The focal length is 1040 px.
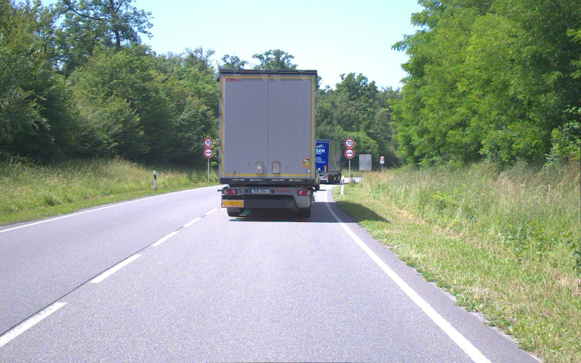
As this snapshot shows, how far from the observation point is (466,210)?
2552 cm

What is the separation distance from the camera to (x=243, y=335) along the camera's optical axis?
912 centimetres

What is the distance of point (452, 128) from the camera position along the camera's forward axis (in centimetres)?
4614

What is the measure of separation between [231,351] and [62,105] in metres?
48.2

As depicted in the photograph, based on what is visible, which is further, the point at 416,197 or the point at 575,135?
the point at 416,197

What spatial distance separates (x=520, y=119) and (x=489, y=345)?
29229mm

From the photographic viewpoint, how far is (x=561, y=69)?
3004 cm

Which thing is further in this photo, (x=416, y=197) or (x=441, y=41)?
(x=441, y=41)

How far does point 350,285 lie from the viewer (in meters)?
13.0

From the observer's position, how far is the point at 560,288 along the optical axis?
1298 centimetres

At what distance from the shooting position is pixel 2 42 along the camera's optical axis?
155 ft

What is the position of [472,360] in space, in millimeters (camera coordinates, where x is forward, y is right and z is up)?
(8107, 1436, -1421)

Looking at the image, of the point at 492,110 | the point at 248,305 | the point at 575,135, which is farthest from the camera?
the point at 492,110

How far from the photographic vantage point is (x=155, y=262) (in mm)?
15823

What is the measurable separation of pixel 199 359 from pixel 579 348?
313cm

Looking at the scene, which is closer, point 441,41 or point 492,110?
point 492,110

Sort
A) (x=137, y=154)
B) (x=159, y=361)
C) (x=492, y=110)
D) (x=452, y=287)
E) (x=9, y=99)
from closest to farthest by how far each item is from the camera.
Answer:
1. (x=159, y=361)
2. (x=452, y=287)
3. (x=492, y=110)
4. (x=9, y=99)
5. (x=137, y=154)

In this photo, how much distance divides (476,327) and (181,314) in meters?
2.92

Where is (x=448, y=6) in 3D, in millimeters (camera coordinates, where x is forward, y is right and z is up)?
(57454, 8880, 9421)

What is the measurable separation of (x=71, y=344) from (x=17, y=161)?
39.9m

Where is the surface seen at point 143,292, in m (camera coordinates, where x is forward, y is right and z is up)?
(12.12, -1.69, -1.33)

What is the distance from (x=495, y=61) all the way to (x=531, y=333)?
24.9m

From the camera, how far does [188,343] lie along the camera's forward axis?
8737 mm
